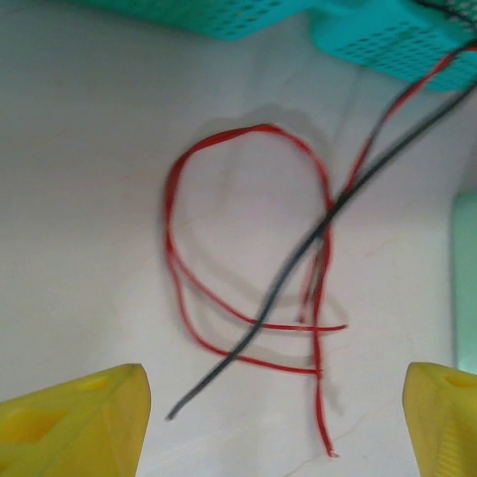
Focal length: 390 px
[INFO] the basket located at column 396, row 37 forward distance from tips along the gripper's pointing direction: 254 mm
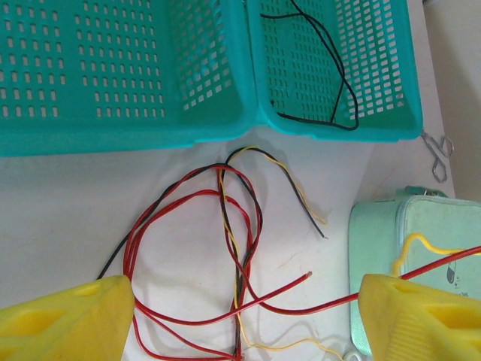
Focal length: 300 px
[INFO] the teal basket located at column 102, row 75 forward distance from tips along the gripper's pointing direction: 234 mm
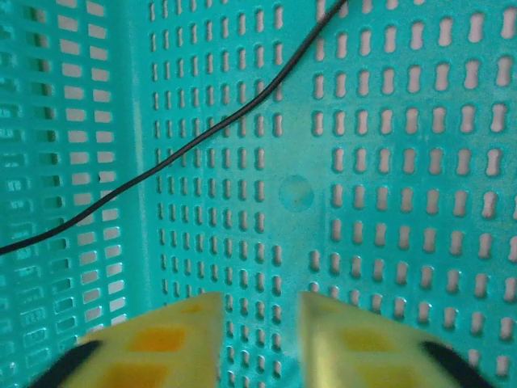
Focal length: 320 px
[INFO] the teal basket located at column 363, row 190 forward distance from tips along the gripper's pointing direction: 48 mm
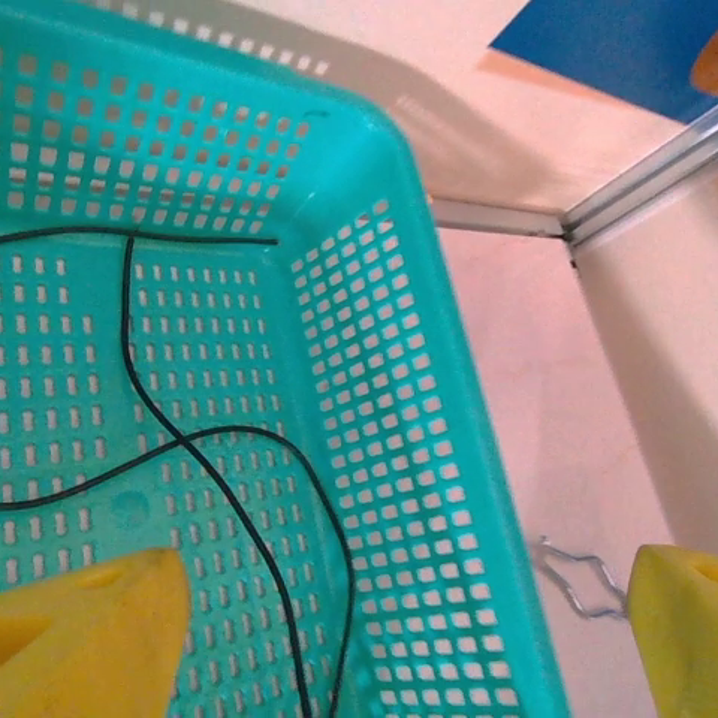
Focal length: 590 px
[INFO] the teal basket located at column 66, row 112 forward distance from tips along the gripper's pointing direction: 188 mm
